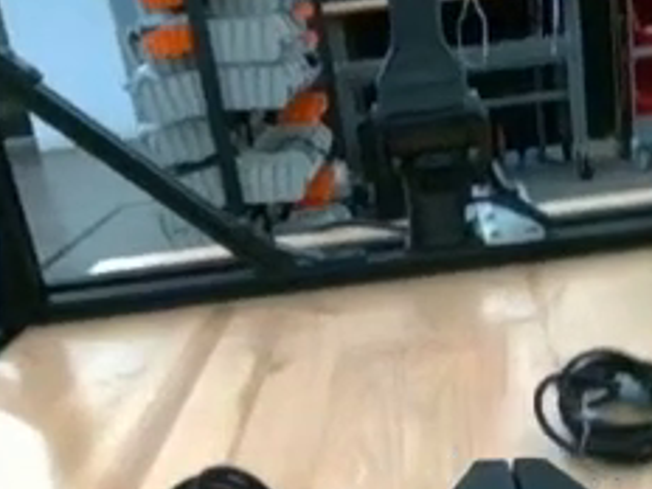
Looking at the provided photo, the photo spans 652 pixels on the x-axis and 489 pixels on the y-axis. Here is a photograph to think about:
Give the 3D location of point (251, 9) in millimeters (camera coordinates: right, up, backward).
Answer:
(-204, 670, -2739)

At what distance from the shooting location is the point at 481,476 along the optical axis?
0.316 ft

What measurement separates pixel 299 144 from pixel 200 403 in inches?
98.47

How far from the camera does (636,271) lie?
2.161 feet

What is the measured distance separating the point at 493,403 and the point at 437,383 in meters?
0.046

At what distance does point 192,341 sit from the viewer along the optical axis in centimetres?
67.1

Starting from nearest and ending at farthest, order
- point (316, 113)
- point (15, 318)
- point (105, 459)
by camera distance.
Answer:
point (105, 459)
point (15, 318)
point (316, 113)

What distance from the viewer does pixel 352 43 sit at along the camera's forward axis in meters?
4.051

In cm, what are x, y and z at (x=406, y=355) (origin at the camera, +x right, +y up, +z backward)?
(5.3, -7.2, -58.1)

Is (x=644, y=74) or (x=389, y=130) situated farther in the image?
(x=644, y=74)

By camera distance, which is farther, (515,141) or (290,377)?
(515,141)

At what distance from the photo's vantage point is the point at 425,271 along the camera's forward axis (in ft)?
2.377

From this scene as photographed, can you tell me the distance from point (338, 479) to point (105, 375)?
248 millimetres

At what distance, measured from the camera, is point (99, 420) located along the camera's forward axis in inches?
22.09

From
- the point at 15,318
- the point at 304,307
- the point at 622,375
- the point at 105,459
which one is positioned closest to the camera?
the point at 622,375

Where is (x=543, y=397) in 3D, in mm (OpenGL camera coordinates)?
(119, -83, -478)

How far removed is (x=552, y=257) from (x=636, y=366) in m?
0.262

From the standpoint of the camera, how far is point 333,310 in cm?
68.2

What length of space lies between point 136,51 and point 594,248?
232.8 centimetres

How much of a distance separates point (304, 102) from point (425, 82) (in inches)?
102.12

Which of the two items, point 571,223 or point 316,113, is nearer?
point 571,223

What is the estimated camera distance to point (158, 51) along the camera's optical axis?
276.0 cm

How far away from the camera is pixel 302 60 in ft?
9.490
